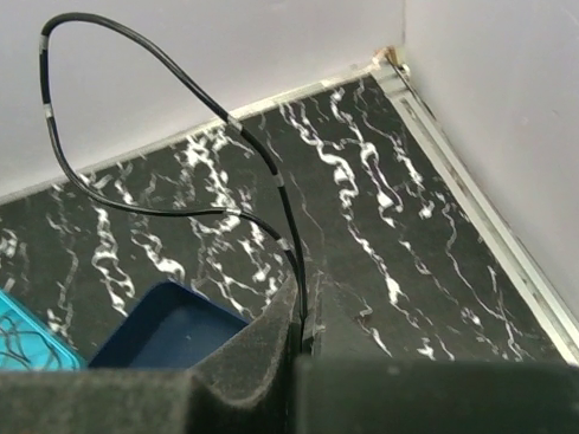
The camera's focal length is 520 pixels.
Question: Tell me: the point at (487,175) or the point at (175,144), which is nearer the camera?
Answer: point at (487,175)

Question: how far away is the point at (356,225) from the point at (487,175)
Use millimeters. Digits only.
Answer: 160

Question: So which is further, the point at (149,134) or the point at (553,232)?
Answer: point at (149,134)

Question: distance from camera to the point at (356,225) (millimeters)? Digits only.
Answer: 554

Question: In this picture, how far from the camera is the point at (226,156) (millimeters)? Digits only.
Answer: 637

